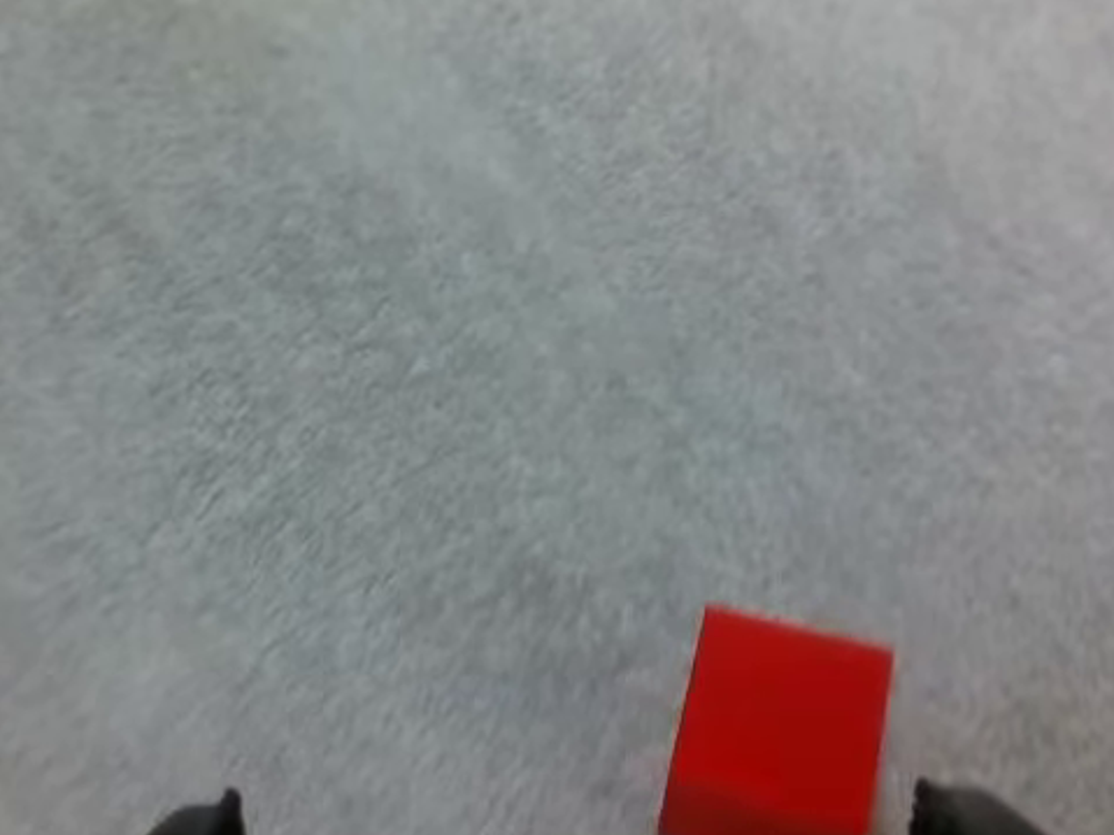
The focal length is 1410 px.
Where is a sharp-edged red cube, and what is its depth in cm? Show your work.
Pixel: (777, 740)
Edges: (679, 724), (879, 771)
Apparent size = √((879 - 679)² + (771 - 724)²) = 205 px
Physical size ≈ 3.9 cm
Depth = focal length · physical size / apparent size = 1410 · 3.9 / 205 = 26.8 cm
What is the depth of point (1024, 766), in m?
0.317
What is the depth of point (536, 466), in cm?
35.7
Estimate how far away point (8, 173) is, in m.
0.406
